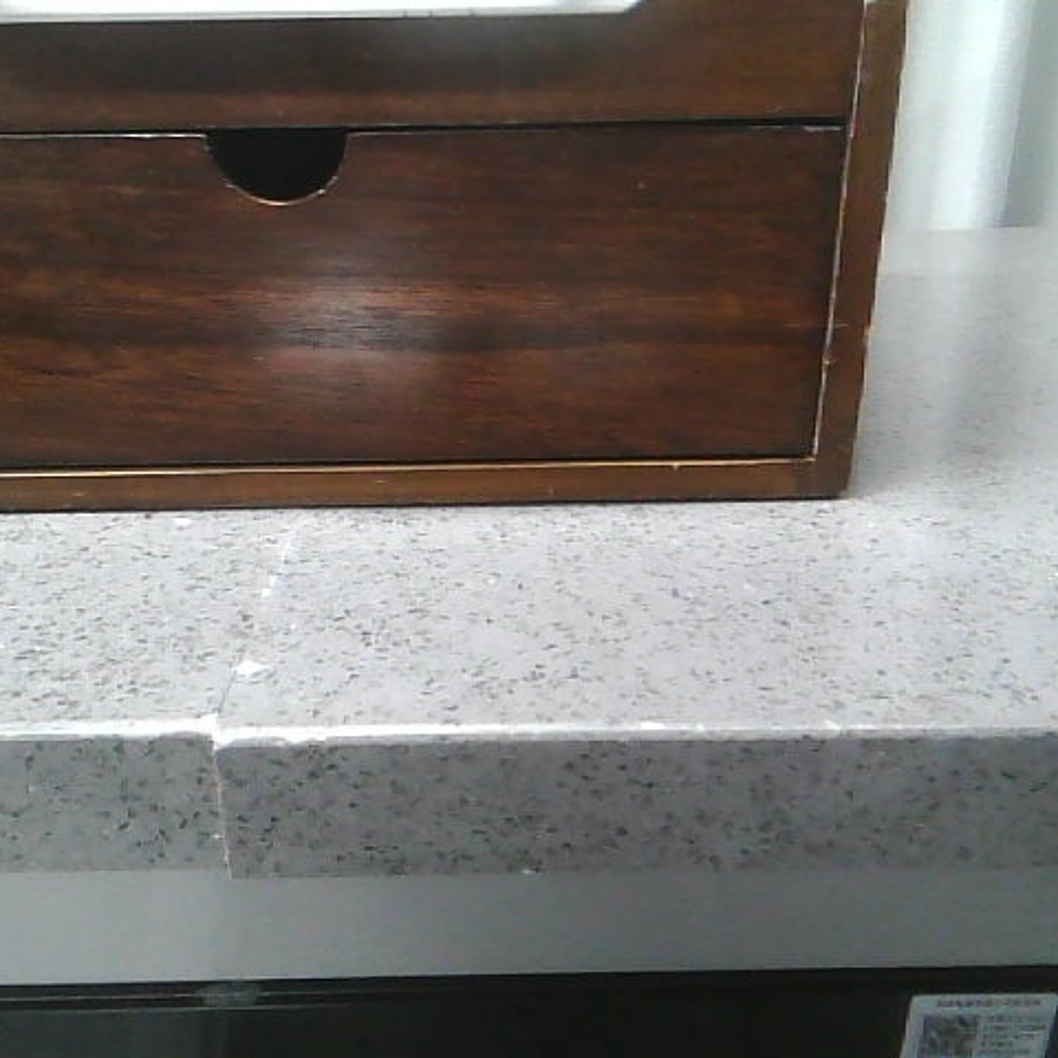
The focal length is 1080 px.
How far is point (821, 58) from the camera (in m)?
0.300
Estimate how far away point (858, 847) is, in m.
0.248
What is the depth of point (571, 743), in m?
0.238
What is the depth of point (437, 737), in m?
0.238
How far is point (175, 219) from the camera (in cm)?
31.4
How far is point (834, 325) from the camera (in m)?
0.327
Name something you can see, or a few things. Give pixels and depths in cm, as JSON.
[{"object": "lower wooden drawer", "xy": [111, 300], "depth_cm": 32.2}, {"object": "dark wooden drawer cabinet", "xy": [644, 252], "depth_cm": 31.9}]
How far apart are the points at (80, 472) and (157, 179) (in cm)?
9.5
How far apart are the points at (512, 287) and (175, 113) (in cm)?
10.6
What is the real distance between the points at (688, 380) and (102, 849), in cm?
20.9
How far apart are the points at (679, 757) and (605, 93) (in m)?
0.184
